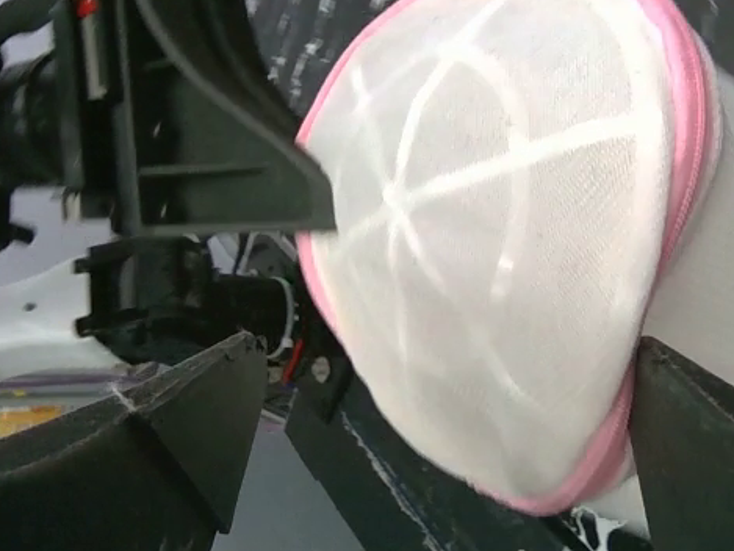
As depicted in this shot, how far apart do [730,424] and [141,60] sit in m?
0.236

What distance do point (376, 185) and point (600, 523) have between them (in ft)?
0.647

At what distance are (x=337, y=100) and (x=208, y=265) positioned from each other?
288 mm

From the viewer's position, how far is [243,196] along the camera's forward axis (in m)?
0.254

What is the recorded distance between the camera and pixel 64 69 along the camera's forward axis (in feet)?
0.852

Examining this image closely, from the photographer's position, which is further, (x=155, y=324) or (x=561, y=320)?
(x=155, y=324)

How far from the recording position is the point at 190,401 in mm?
114

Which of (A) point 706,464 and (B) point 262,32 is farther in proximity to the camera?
(B) point 262,32

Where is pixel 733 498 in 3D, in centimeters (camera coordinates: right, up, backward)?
(4.6, -2.9, -8.0)

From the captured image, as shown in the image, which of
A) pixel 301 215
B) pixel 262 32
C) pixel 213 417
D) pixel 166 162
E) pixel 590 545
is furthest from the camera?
pixel 262 32

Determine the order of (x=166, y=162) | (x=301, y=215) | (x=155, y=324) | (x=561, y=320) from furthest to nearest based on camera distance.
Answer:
(x=155, y=324)
(x=166, y=162)
(x=301, y=215)
(x=561, y=320)

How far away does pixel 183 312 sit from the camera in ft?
1.530

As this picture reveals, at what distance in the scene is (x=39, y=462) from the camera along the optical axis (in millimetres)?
84

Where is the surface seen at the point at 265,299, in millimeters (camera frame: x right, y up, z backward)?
(-73, -18, -522)

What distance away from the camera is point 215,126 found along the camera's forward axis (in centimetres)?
25.5

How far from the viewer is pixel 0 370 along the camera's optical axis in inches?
18.68

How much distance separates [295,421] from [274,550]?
0.106 meters

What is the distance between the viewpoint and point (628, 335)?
0.442ft

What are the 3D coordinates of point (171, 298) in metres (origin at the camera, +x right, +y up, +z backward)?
(-0.124, -0.015, -0.465)

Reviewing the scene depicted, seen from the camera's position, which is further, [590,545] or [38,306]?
[38,306]

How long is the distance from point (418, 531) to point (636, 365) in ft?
1.020

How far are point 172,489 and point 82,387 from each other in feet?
2.525

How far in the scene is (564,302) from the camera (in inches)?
5.87
